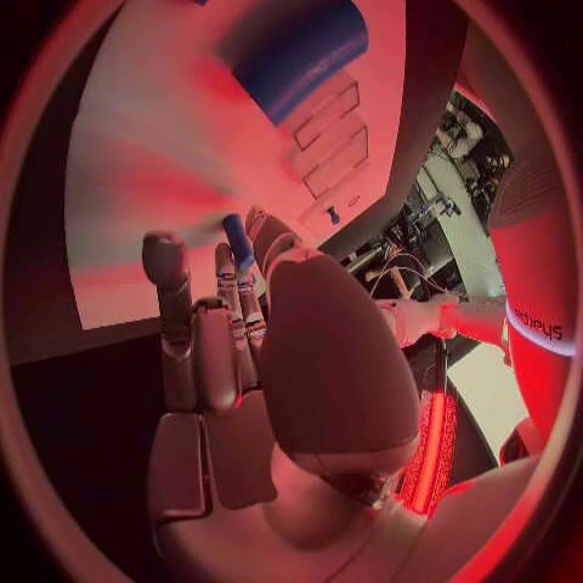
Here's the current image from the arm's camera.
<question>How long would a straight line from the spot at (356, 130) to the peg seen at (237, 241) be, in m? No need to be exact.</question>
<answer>About 0.12 m apart.</answer>
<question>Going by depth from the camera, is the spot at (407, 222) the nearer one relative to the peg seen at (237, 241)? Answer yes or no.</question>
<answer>No.</answer>
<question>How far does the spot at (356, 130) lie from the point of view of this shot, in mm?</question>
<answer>The camera is 100 mm from the spot at (356, 130).</answer>
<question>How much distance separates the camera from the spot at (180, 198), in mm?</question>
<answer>Roughly 94 mm from the viewpoint.</answer>
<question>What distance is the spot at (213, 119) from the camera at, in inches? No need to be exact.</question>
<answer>I'd say 3 in.</answer>
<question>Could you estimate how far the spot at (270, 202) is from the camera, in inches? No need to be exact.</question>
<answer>Depth: 6 in.</answer>
